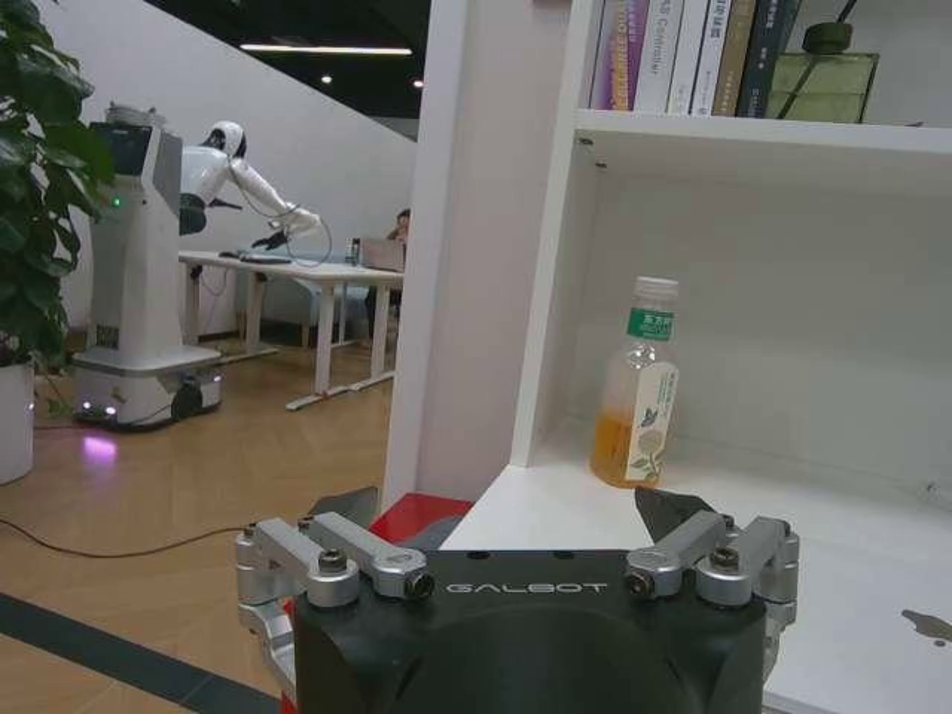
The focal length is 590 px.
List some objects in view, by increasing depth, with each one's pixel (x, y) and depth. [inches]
1. white shelf: [873, 551], 19.6 in
2. white shelf: [854, 158], 19.7 in
3. book: [734, 55], 20.7 in
4. book: [744, 104], 20.9 in
5. book: [713, 43], 20.9 in
6. book: [677, 87], 21.5 in
7. plastic juice bottle: [631, 439], 21.9 in
8. book: [650, 92], 21.9 in
9. book: [619, 42], 22.0 in
10. green potted plant: [52, 165], 76.0 in
11. white plant pot: [17, 405], 77.1 in
12. white mobile robot: [136, 369], 96.2 in
13. white desk: [327, 275], 121.2 in
14. laptop: [377, 253], 174.6 in

